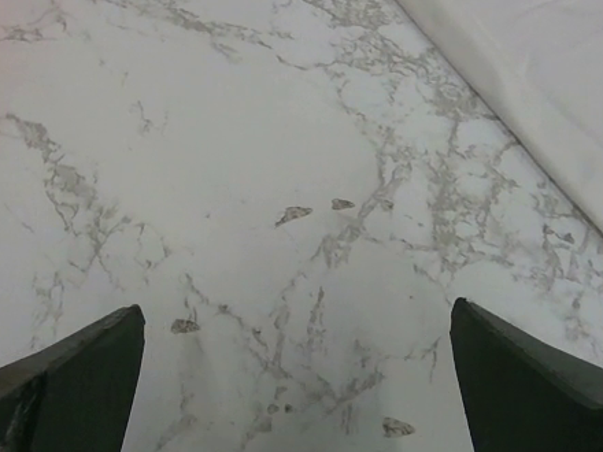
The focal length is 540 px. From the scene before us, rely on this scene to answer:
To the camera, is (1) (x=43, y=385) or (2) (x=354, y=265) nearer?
(1) (x=43, y=385)

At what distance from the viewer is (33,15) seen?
279mm

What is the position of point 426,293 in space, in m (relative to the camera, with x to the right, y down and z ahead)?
(0.048, 0.026, 0.204)

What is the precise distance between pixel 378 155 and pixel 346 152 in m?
0.01

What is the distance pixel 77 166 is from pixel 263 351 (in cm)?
11.7

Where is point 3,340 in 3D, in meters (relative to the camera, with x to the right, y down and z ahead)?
(-0.113, 0.043, 0.200)

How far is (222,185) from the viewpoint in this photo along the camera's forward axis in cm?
22.9

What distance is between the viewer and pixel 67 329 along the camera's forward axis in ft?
0.66

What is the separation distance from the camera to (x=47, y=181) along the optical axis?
0.23m

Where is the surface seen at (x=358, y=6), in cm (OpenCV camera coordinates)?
(2.9, -11.1, 27.6)

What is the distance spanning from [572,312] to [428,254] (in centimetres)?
5.7

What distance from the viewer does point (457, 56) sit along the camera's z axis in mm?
257

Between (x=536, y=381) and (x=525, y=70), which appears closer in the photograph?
(x=536, y=381)

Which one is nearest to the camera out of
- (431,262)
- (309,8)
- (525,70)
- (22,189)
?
(431,262)

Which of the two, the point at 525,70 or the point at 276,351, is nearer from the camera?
the point at 276,351

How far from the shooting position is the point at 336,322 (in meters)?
0.20

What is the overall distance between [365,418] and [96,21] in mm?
231

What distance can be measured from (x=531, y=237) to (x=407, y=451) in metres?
0.10

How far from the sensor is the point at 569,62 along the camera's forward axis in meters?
0.26

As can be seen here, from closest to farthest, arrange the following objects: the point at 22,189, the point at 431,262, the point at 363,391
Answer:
the point at 363,391 → the point at 431,262 → the point at 22,189

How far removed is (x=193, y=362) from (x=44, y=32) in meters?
0.19

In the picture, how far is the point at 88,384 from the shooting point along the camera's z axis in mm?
109

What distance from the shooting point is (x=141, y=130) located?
24.3 centimetres
